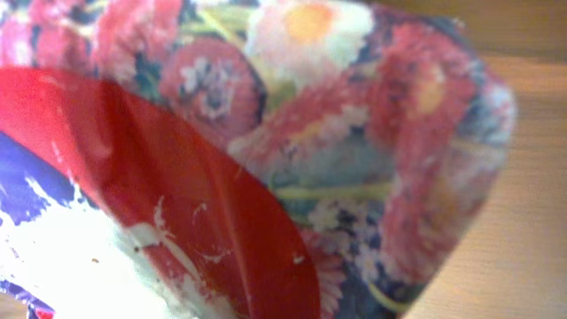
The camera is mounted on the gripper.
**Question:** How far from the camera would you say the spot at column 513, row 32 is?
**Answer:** 10.4 cm.

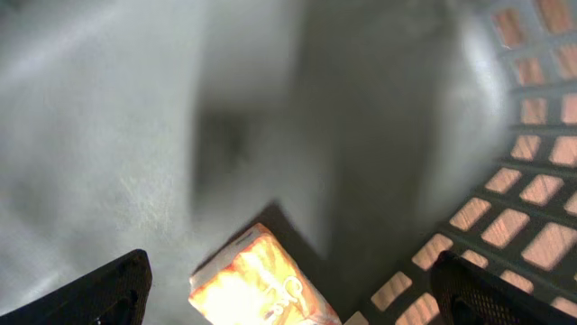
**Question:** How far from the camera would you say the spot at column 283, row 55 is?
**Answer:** 17.2 cm.

